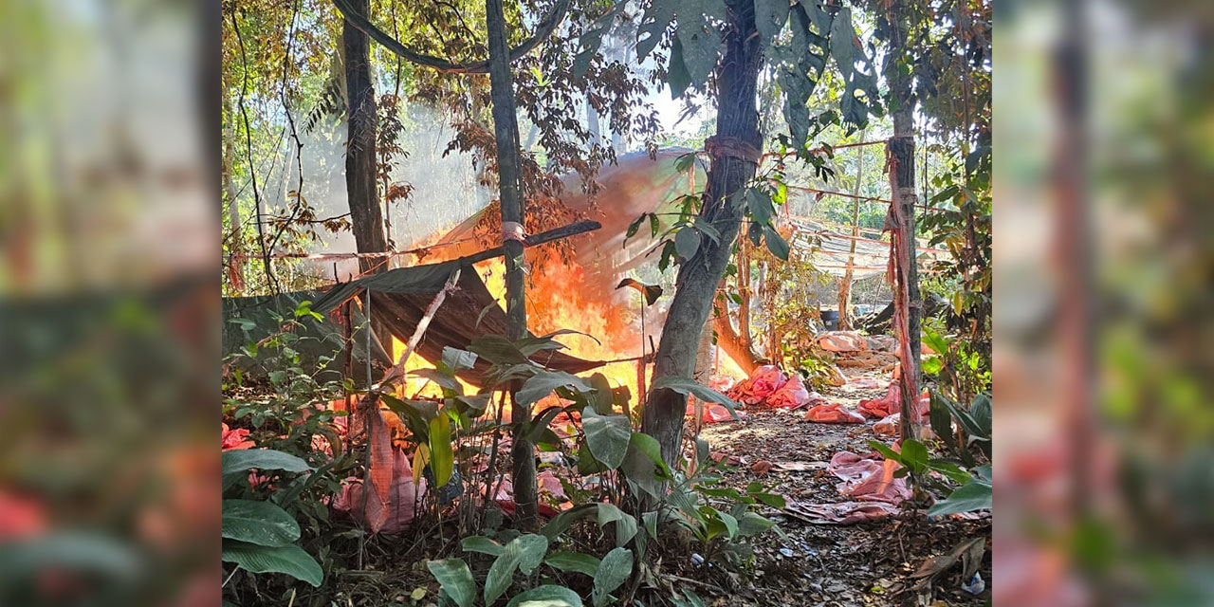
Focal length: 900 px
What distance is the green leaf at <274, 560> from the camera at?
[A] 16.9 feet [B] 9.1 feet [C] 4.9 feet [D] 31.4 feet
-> B
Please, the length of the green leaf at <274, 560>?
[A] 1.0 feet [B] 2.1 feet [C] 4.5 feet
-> A
